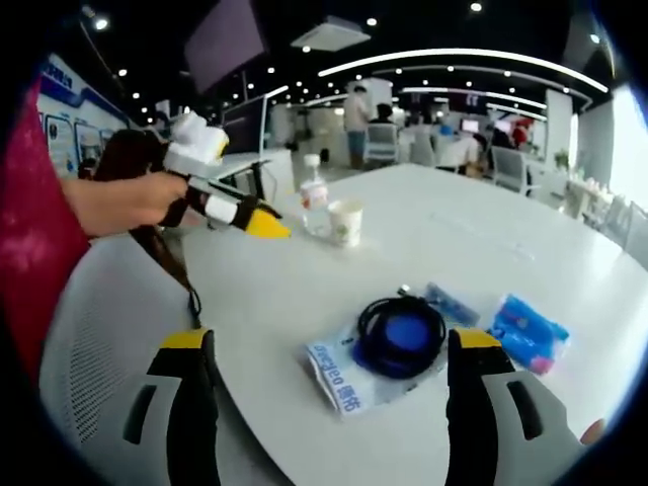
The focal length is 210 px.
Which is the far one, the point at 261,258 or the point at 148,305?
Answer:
The point at 261,258.
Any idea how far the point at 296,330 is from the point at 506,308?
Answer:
~0.298m.
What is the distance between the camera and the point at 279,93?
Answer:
~4.184m.
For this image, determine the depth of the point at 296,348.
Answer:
~0.246m.
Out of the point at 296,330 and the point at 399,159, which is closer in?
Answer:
The point at 296,330.
